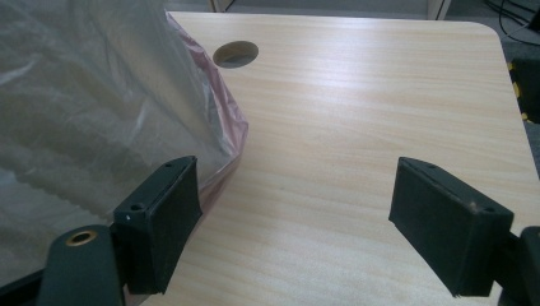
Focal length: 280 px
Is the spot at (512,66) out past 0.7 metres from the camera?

yes

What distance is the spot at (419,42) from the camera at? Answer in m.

0.270 metres

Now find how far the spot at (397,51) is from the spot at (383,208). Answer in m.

0.169 metres

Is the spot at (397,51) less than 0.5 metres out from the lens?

yes

